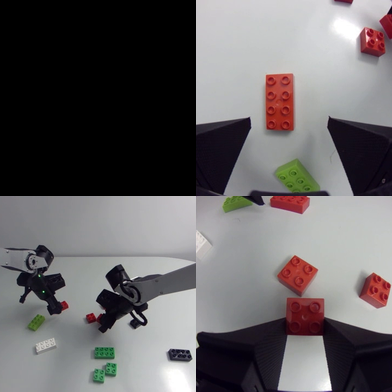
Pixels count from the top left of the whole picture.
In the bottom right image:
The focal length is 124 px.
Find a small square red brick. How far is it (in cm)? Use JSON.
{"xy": [305, 316], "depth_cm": 10.2}
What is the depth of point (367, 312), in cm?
13.9
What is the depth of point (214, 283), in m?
0.136
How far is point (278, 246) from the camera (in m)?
0.159
